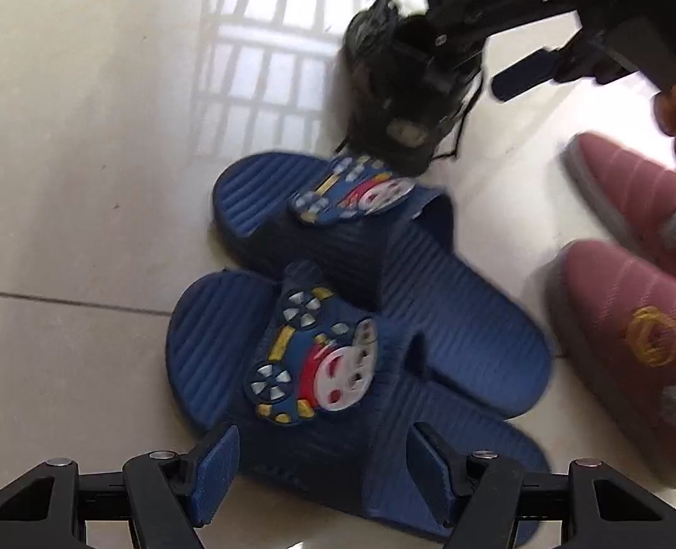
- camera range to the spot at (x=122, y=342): 204 millimeters
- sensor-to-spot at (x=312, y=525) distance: 190 millimeters
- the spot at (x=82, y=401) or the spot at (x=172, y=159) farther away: the spot at (x=172, y=159)
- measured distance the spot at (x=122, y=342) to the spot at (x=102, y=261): 45 millimeters
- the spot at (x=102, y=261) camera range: 219 millimeters
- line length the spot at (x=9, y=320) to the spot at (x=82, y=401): 58 millimeters
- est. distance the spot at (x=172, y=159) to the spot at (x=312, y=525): 208 millimeters
